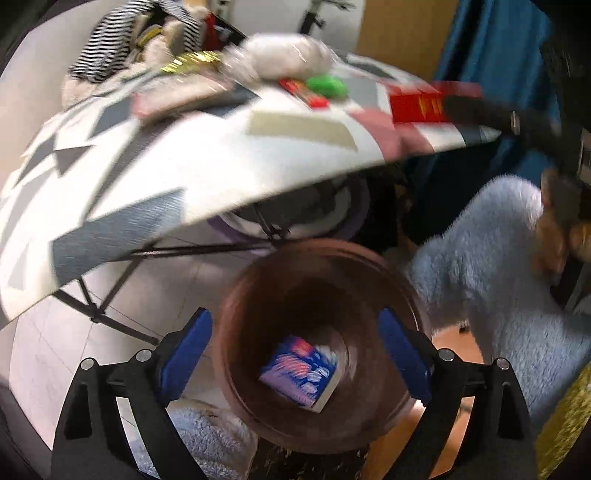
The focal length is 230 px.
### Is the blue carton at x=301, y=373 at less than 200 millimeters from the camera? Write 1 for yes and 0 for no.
0

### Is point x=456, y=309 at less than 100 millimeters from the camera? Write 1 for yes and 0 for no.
0

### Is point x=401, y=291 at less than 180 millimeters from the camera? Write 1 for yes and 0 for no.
0

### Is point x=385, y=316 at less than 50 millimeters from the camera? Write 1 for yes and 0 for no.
0

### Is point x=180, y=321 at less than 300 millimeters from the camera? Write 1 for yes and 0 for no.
0

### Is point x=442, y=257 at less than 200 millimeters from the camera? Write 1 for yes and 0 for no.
0

